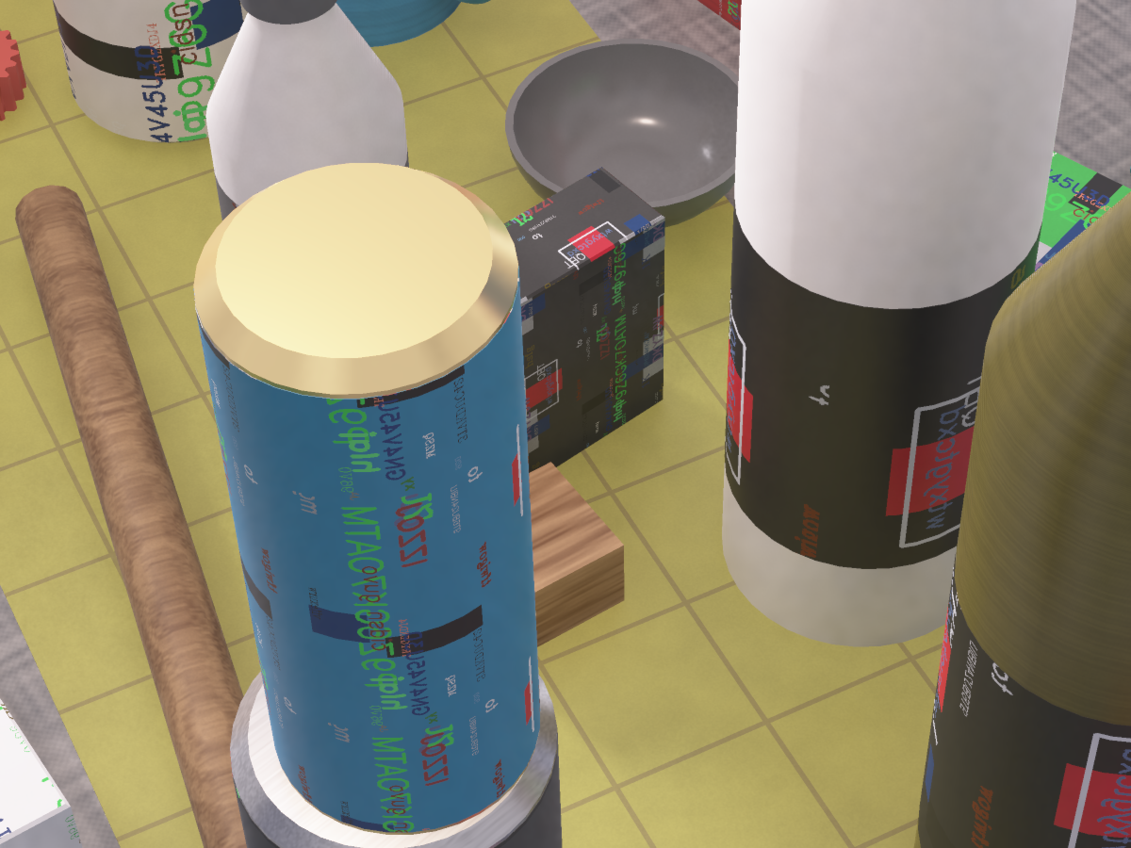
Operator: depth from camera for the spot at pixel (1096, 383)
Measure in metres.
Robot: 0.573 metres
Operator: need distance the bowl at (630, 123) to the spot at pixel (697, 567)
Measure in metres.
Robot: 0.212 metres
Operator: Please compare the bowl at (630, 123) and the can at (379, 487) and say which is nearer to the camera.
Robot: The can
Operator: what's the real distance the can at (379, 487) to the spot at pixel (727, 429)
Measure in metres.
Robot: 0.404 metres
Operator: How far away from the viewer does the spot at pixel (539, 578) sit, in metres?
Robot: 0.827 metres
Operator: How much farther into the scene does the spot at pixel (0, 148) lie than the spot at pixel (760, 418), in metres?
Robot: 0.220 metres
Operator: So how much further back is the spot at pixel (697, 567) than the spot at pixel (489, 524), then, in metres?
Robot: 0.414 metres
